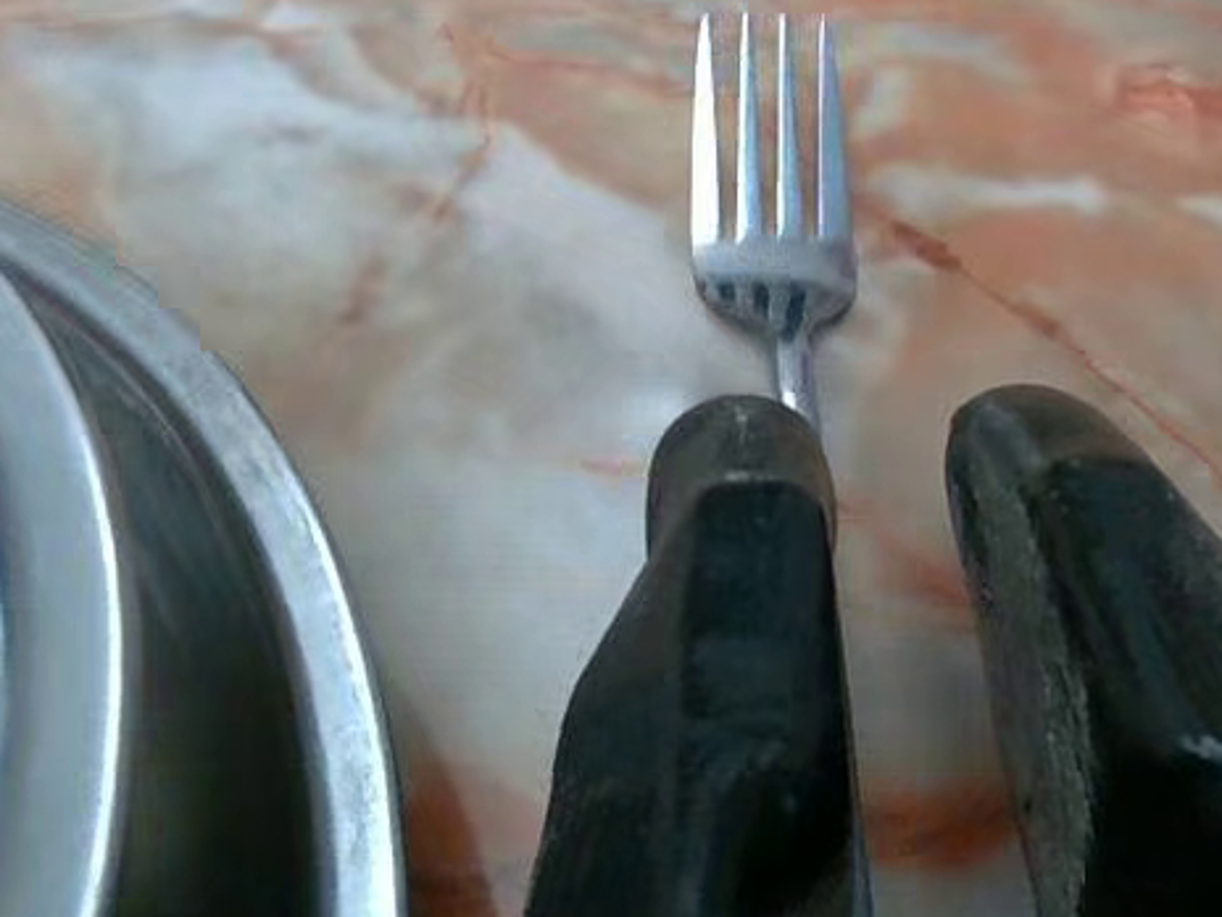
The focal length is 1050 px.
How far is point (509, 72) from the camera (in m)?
0.174
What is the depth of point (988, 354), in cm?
14.4
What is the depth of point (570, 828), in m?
0.063
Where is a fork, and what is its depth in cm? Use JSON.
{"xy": [786, 280], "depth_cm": 14.3}
